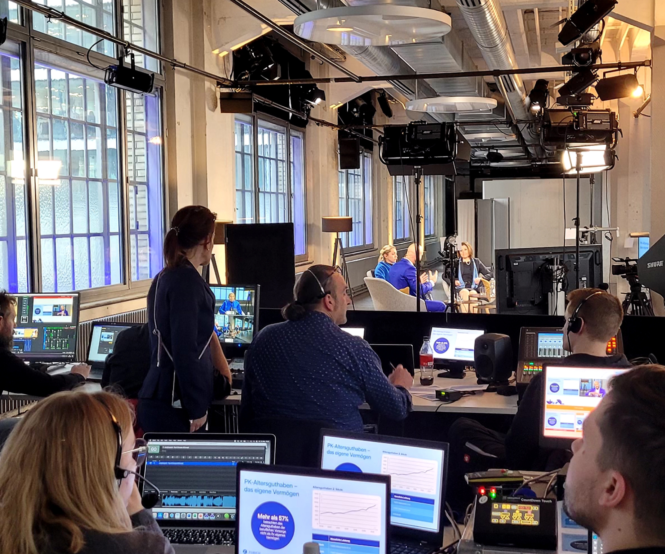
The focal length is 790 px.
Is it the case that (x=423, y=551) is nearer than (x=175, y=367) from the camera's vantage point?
Yes

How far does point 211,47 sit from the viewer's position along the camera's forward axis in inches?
333

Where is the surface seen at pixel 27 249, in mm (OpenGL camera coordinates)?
(-2286, 203, -5906)

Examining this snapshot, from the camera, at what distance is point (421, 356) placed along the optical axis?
491 centimetres

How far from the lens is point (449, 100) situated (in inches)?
297

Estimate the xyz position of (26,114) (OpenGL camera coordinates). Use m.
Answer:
(-2.25, 1.19, -5.79)

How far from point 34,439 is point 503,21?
21.0 ft

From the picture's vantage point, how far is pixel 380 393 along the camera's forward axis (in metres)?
3.12

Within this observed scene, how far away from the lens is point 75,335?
5.06 meters

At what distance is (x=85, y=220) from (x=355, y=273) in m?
8.51

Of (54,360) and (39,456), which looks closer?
(39,456)

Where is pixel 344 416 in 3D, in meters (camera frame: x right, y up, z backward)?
(0.05, -0.55, -3.10)

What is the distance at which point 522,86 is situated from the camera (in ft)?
37.3

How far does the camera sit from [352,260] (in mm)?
14602

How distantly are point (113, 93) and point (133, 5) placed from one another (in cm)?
97

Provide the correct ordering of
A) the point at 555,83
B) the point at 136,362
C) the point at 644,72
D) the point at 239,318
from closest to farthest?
the point at 136,362 < the point at 239,318 < the point at 644,72 < the point at 555,83

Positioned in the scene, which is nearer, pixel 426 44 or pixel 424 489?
pixel 424 489

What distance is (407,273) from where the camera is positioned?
30.3 feet

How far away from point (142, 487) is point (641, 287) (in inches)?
286

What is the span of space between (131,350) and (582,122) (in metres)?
6.10

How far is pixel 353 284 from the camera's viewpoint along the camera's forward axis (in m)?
14.8

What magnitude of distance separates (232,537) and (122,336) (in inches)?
82.8

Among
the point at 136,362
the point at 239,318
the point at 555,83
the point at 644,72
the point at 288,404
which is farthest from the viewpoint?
the point at 555,83
